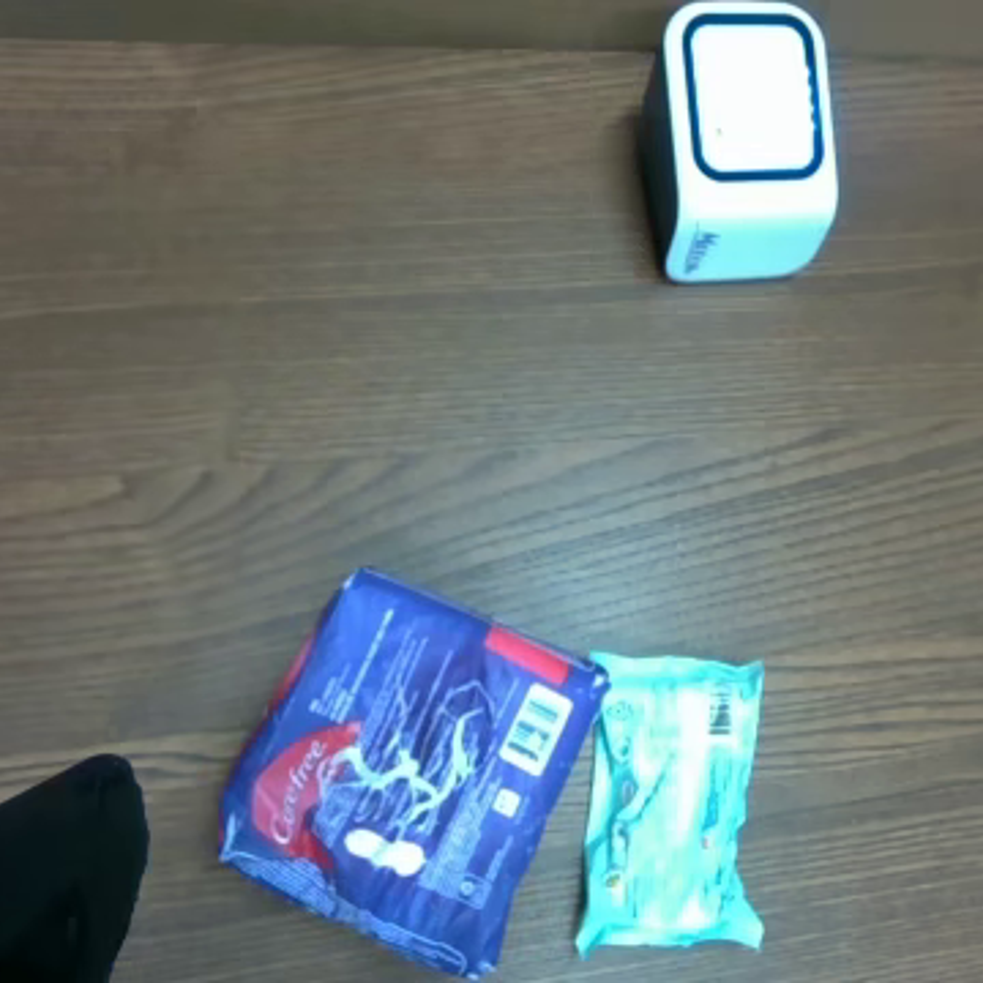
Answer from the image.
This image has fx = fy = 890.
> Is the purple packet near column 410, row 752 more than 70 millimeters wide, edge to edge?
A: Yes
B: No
A
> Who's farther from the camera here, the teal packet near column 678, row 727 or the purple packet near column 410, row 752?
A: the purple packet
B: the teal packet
B
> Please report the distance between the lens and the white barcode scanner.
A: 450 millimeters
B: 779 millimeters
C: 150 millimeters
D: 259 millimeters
A
